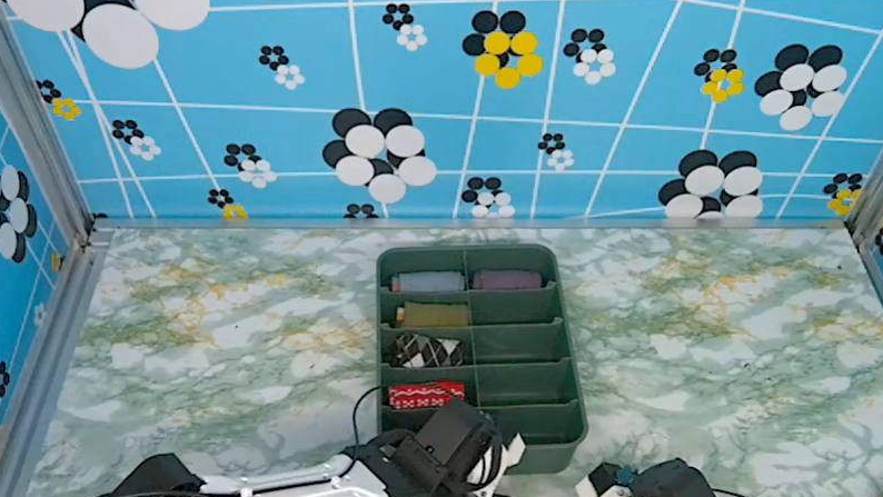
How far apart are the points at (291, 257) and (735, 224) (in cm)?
67.7
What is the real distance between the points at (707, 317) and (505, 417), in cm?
34.7
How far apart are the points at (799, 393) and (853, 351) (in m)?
0.112
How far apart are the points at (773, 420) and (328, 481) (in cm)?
64.9
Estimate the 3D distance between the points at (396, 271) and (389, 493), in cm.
46.9
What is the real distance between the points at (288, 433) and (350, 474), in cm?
38.3
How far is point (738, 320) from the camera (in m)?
1.112
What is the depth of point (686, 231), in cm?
122.5
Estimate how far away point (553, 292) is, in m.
1.051
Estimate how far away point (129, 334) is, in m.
1.102
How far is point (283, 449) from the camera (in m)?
0.993
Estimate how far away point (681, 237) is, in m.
1.215
